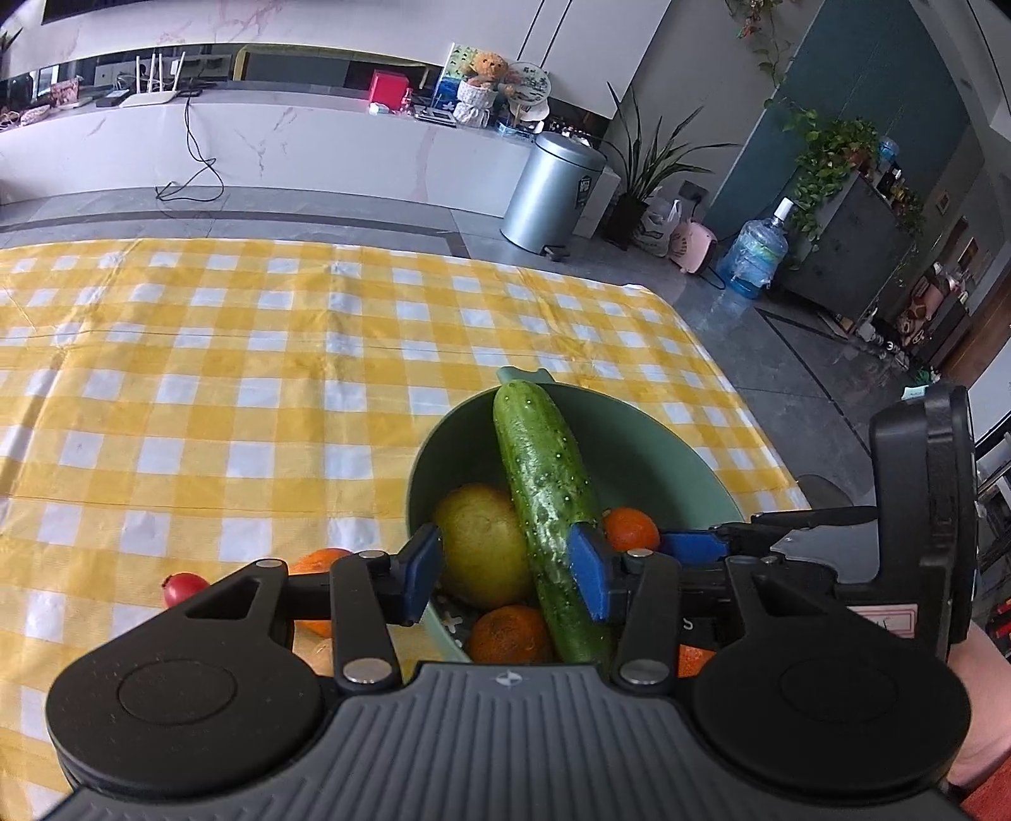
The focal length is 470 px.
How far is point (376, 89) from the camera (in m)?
1.30
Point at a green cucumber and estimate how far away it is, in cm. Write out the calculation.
Location: (553, 491)
Opposite edges: (524, 532), (600, 513)
Size in the image = sqrt((600 - 524)^2 + (532 - 513)^2) = 78 px
Physical size ≈ 3.5 cm
Depth = focal length * physical size / size in the image = 470 * 3.5 / 78 = 21.1 cm
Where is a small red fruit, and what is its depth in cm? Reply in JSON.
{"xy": [181, 585], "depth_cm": 17.4}
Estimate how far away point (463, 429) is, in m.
0.24
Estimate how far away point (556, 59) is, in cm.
142.7
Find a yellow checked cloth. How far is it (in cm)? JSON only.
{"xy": [208, 406], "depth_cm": 27.0}
